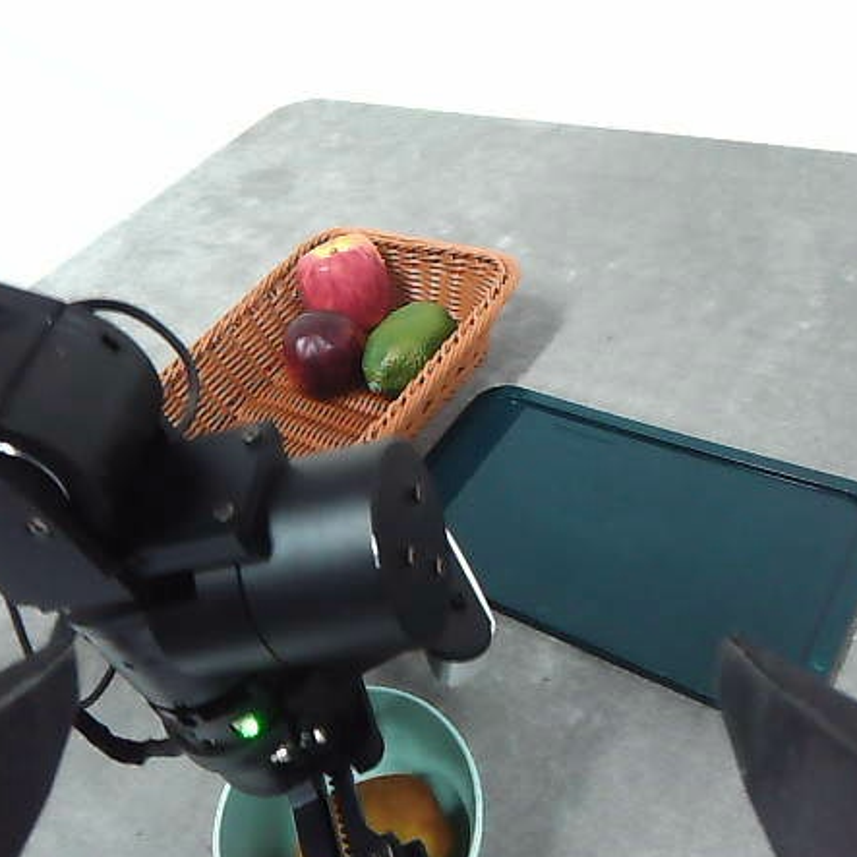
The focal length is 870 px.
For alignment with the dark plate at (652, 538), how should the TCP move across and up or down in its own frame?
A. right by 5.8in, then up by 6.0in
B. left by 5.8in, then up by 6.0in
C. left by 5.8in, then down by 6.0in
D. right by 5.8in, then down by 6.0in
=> D.
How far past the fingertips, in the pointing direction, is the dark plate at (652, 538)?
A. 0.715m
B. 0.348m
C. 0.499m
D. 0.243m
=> B.
